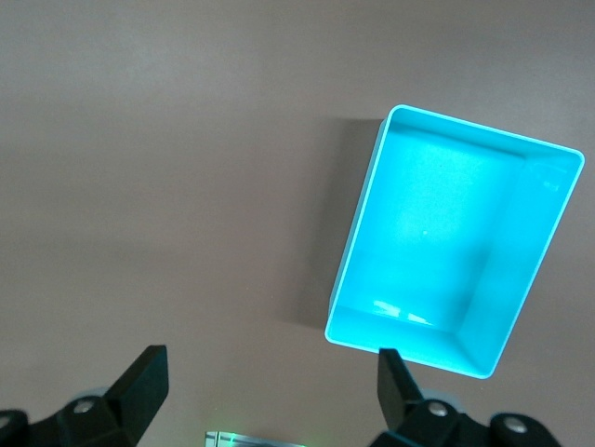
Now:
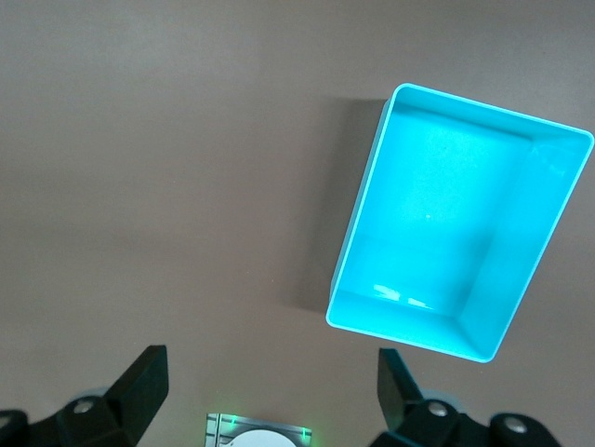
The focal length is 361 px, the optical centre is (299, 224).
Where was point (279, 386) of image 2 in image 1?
[278, 403]
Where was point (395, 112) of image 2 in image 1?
[391, 131]
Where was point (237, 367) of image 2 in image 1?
[236, 384]
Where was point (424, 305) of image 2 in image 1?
[424, 321]
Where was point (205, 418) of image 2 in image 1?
[204, 436]
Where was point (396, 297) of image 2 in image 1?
[396, 313]
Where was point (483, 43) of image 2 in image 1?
[476, 65]
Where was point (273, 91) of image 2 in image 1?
[273, 111]
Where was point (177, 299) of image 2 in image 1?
[177, 315]
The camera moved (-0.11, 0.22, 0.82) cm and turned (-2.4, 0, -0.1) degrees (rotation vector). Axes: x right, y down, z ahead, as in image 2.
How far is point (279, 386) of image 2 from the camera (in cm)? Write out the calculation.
Match in image 1: (278, 403)
Lens distortion: small
Corrected for the turn = (278, 403) rotated by (2.4, 0, 0.1) degrees = (278, 384)
Disparity in y = 384 - 386 = -2 px, too small to triangulate
Estimated depth ~ 63.8 cm
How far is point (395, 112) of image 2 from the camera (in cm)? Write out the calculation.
Match in image 1: (391, 131)
Lens distortion: small
Corrected for the turn = (391, 131) rotated by (2.4, 0, 0.1) degrees = (392, 115)
Disparity in x = 392 - 395 = -3 px, too small to triangulate
Estimated depth ~ 50.3 cm
